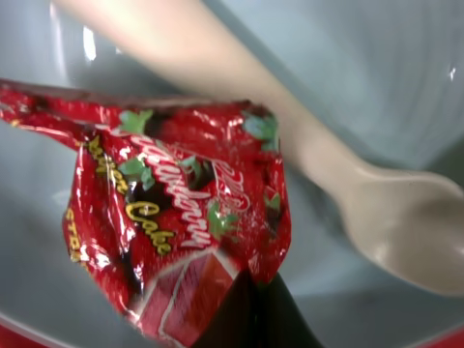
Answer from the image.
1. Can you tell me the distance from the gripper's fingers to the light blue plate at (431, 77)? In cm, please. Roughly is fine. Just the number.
8
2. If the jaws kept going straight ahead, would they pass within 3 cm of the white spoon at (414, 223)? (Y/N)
N
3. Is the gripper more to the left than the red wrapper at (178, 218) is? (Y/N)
N
